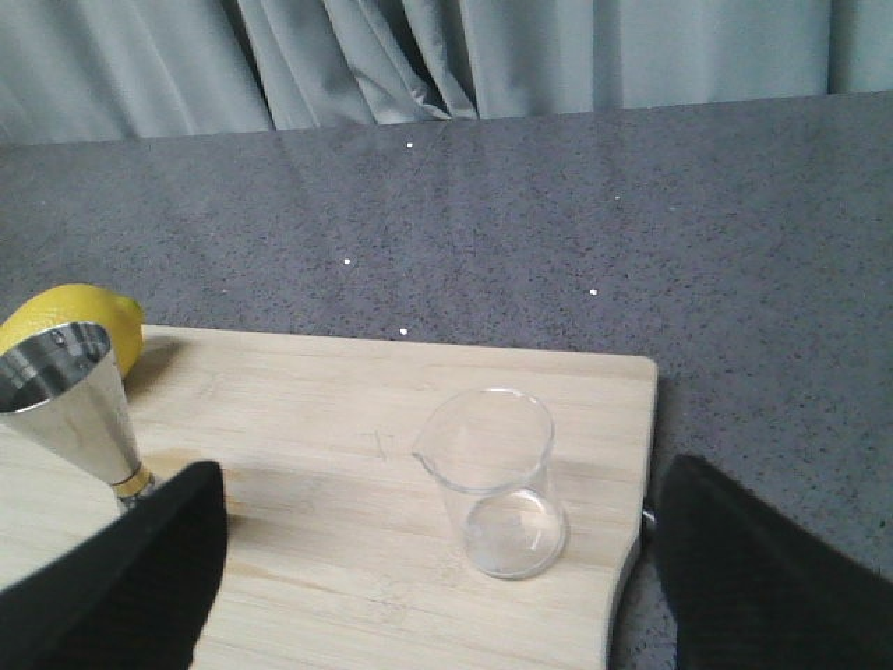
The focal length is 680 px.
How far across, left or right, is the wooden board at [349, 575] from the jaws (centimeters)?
Approximately 4 cm to the left.

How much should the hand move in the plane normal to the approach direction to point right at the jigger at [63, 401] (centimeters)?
It's 13 cm to the left and 4 cm down.

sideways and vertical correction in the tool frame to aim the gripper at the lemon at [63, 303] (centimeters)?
To line the gripper up with the lemon at [63, 303] in its own frame, it should move 21 cm to the left and 5 cm down.

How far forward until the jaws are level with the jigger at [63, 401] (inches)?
It's 5 in.

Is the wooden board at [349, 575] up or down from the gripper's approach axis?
It's down in the gripper's frame.

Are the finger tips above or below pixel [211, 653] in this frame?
In the frame, the finger tips are above pixel [211, 653].

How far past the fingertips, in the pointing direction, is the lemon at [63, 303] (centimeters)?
Something like 27 cm.

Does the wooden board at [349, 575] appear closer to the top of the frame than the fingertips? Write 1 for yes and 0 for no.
0.

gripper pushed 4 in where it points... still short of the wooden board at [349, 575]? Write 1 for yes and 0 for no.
1

